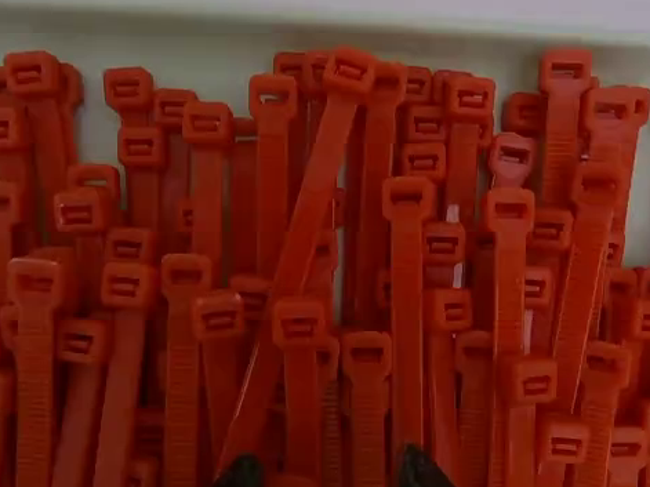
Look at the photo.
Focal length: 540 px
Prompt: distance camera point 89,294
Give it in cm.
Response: Point 89,294 sits about 10.0 cm away.

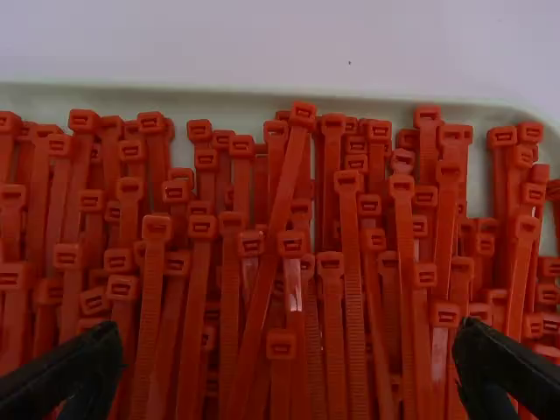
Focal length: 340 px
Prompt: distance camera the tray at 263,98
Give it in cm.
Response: The tray at 263,98 sits about 13.7 cm away.

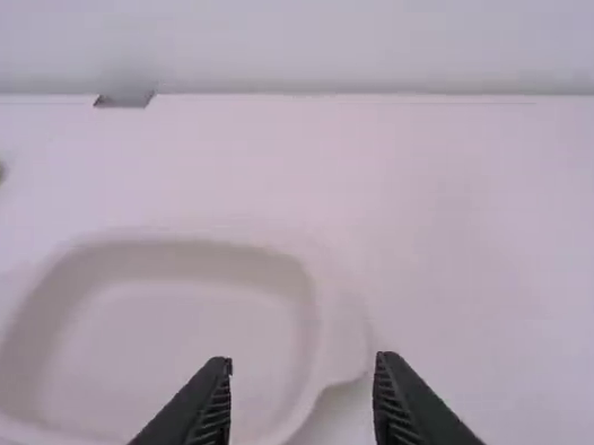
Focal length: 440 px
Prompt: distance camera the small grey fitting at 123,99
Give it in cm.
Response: The small grey fitting at 123,99 sits about 53.6 cm away.

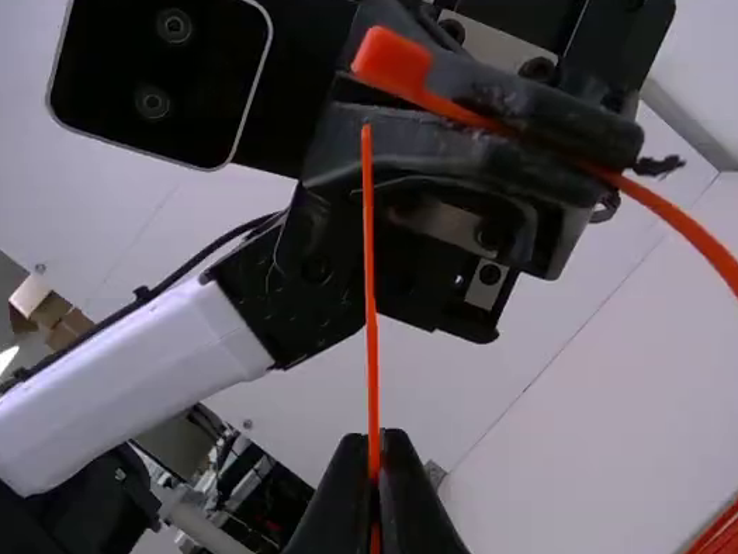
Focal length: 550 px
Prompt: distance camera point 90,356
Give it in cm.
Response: Point 90,356 sits about 27.8 cm away.

